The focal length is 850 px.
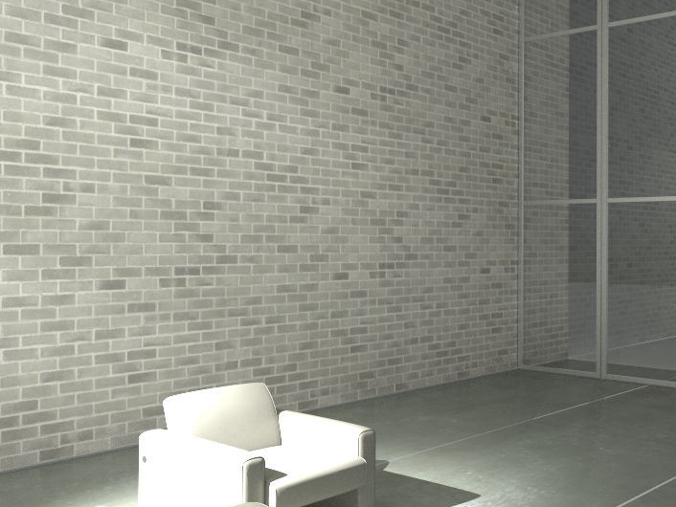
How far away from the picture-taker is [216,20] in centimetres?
685

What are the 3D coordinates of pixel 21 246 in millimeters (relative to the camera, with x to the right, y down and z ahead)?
(-2105, -49, 5689)

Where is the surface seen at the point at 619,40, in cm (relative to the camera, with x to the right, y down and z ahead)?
(314, -237, 935)

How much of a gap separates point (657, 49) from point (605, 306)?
2.87 metres

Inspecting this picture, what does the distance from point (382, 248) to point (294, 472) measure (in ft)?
14.7

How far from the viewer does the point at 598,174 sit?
9.52 meters

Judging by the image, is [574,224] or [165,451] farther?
[574,224]

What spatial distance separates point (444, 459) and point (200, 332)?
2167mm

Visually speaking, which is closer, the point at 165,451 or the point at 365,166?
the point at 165,451

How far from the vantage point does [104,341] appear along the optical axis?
6158mm

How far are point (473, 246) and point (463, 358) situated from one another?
1.26 m

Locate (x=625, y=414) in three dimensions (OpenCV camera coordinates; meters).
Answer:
(2.57, 1.44, 7.57)

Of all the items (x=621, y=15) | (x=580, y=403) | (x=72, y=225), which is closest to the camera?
(x=72, y=225)

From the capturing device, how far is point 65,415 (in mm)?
5944

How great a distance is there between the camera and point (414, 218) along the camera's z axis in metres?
8.77

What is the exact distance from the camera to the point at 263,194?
7.25 metres

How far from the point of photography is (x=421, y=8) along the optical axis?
8.82 metres

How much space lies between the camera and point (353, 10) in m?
8.05

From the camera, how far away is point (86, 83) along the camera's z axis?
6015mm

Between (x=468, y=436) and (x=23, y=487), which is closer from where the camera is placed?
(x=23, y=487)

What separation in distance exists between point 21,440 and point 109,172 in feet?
6.35

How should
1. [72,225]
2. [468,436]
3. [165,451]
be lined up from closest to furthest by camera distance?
[165,451], [72,225], [468,436]

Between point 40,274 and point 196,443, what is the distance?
2.24 m
